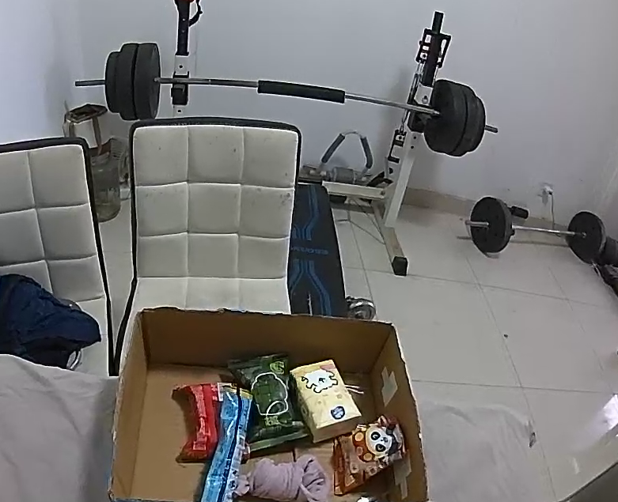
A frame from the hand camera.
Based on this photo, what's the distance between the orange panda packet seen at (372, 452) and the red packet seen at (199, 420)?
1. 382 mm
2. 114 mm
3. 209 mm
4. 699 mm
3
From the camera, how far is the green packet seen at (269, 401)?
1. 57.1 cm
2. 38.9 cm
1
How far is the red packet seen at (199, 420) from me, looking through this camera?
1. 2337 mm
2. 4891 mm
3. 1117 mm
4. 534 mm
4
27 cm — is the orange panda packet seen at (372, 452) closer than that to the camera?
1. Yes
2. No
2
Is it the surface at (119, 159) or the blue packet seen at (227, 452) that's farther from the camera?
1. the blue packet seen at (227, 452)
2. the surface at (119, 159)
2
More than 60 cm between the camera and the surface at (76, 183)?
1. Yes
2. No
1
